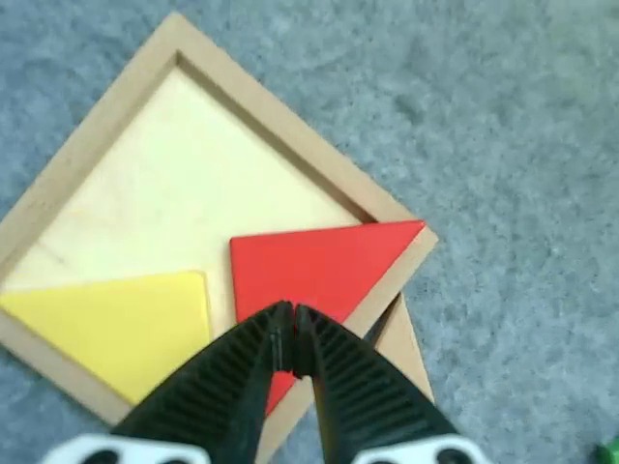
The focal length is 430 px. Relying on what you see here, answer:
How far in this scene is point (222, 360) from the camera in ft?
0.323

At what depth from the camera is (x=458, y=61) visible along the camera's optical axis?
165 mm

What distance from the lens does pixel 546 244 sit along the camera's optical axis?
17.2 centimetres

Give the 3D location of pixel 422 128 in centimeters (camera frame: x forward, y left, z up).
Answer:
(16.5, -3.8, 3.9)

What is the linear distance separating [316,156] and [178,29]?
0.203 ft

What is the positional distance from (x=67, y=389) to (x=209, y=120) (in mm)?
103

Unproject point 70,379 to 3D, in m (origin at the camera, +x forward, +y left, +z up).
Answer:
(0.146, 0.083, -0.049)

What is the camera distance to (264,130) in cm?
15.3

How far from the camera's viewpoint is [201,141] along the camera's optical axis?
0.155 meters

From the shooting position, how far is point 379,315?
6.16 inches

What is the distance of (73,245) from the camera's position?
15.1 centimetres

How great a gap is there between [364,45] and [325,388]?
124mm

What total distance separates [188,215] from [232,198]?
0.055 feet

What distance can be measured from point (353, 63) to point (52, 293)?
5.15 inches

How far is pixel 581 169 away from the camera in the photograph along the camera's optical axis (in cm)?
17.3

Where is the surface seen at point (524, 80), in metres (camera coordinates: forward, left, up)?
(0.169, -0.078, 0.058)

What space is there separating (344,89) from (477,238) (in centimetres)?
7.6

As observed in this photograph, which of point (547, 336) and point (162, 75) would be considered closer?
point (162, 75)

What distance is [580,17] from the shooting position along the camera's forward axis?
170 mm

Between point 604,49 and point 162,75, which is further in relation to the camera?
point 604,49
